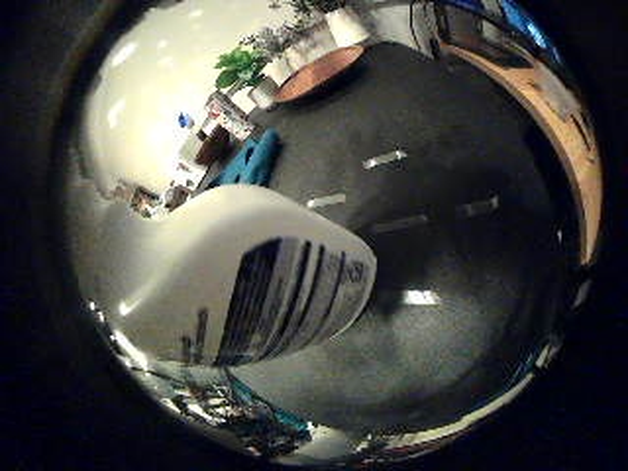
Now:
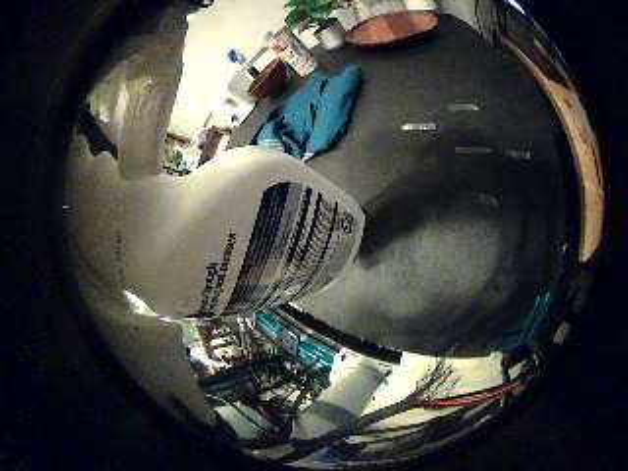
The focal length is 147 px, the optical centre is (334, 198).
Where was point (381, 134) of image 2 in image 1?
hidden
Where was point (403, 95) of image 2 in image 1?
[315, 158]
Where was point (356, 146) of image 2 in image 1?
hidden
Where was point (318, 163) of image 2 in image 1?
hidden
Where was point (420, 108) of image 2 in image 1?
[332, 174]
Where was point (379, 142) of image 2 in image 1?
hidden
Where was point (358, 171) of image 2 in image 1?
hidden
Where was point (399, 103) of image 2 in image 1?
[310, 170]
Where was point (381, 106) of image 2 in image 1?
[292, 178]
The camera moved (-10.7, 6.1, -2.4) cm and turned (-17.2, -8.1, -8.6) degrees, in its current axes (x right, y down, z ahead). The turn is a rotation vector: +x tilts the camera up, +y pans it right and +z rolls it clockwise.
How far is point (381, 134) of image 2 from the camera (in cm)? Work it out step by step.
Match in image 1: hidden, so can't triangulate
Depth by eye ≈ 22.0 cm
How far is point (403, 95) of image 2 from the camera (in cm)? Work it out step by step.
Match in image 1: (315, 158)
Lens distortion: too large to triangulate
Depth by eye ≈ 21.1 cm
